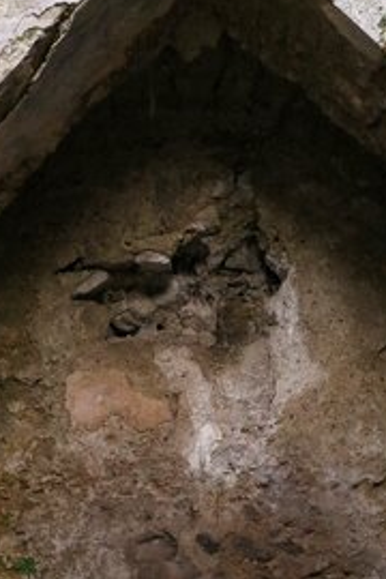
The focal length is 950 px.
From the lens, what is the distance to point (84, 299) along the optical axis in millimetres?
3356

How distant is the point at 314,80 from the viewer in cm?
295

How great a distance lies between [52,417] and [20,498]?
301 mm

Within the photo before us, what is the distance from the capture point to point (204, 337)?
3.36 meters

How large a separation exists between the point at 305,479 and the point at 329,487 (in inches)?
3.4

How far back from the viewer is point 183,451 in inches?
129

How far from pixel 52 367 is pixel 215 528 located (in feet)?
2.60

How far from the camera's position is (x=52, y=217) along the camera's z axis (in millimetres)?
3340

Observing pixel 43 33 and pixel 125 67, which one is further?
pixel 125 67

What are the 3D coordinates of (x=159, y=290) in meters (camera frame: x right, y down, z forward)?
(-0.12, 0.01, 3.40)

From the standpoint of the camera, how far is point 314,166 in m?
3.33

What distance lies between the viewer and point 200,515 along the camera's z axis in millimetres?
3231

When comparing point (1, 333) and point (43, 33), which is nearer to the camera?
point (43, 33)

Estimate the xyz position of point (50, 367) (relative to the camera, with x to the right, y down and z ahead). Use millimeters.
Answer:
(-491, 273, 3299)

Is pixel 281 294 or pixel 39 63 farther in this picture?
pixel 281 294

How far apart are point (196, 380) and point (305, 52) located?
3.74 feet

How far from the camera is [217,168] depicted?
339cm

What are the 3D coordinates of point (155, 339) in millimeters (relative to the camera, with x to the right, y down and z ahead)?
(-131, 180, 3357)

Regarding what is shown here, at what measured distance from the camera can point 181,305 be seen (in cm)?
339

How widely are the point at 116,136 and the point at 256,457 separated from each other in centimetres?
120

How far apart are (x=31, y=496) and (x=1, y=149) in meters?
1.20
